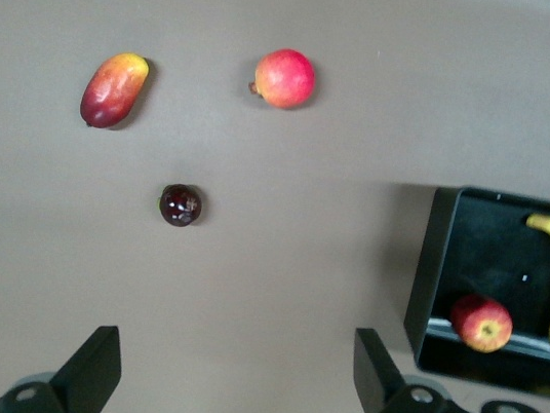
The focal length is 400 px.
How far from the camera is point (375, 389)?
12.3 cm

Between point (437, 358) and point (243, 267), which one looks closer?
point (437, 358)

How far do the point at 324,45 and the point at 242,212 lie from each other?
267 millimetres

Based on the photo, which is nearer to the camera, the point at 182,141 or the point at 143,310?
the point at 182,141

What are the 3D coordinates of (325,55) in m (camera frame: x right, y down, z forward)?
(0.072, -0.213, 0.559)

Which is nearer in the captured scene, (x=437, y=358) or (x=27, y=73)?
(x=437, y=358)

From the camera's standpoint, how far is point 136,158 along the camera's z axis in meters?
0.600

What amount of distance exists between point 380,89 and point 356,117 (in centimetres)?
5.0

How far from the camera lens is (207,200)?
60.2cm

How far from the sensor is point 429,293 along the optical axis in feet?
1.675

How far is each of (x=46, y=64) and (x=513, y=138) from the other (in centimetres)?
69.3

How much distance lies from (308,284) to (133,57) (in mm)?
414

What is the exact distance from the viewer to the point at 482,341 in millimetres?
535

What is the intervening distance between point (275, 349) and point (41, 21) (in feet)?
2.030

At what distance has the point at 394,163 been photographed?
0.575m

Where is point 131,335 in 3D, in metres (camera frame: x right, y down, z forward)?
(-0.233, 0.209, 0.642)

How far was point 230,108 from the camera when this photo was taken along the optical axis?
0.579m

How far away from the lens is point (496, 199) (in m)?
0.564

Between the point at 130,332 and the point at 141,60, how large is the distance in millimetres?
423

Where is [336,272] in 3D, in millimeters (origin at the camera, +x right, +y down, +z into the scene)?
(91, 99, 604)

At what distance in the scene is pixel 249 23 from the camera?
0.560 meters
